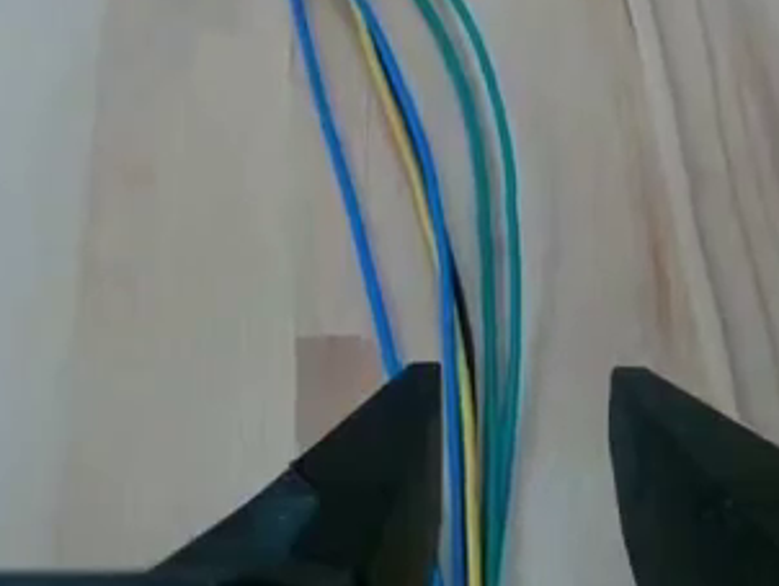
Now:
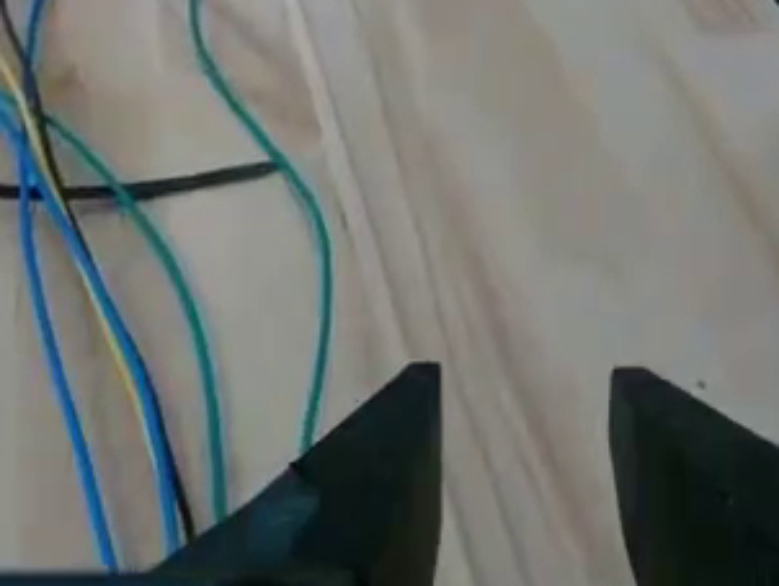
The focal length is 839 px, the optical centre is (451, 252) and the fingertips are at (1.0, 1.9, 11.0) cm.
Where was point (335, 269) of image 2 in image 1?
[614, 66]
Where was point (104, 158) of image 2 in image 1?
out of view
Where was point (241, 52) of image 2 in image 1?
out of view
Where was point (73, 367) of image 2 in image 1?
[349, 135]
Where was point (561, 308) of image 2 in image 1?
out of view
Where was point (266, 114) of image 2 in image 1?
out of view
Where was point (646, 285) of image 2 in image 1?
out of view
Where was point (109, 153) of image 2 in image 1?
out of view
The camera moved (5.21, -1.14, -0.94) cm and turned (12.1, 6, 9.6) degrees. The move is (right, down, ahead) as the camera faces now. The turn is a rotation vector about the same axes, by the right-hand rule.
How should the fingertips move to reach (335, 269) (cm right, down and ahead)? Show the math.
Same point in image 1: (614, 66)
Lens distortion: small
Corrected for the turn = (614, 66) rotated by (-12.1, -6, -9.6) degrees = (504, 230)
Parallax in x = 504 - 335 = 169 px
Pixels from centre = 504 - 451 = 53 px
Depth = (focal length × move right - pixels from centre × move ahead) / parallax = (839 × 5.21 - 53 × (-0.94)) / 169 = (4371.19 - (-49.82)) / 169 = 4421.01 / 169 = 26.2 cm
Right of the camera = (x - centre x) × depth / focal length = (335 - 451) × 26.2 / 839 = -3.6 cm
Down from the camera = (y - centre y) × depth / focal length = (269 - 252) × 26.2 / 839 = 0.5 cm
From the fingertips = (right, down, depth) - fingertips = (-3.6, 0.5, 26.2) - (1.0, 1.9, 11.0) = (-4.6, -1.4, 15.2) cm
Would closing now pinch that exact spot? no
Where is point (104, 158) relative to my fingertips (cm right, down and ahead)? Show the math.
Same point in image 1: out of view, so can't triangulate
Depth ≈ 26.9 cm
Right of the camera = (x - centre x) × depth / focal length = (104 - 451) × 26.9 / 839 = -11.1 cm
Down from the camera = (y - centre y) × depth / focal length = (158 - 252) × 26.9 / 839 = -3.0 cm
From the fingertips = (right, down, depth) - fingertips = (-11.1, -3.0, 26.9) - (1.0, 1.9, 11.0) = (-12.1, -4.9, 15.9) cm
Would closing now pinch that exact spot? no
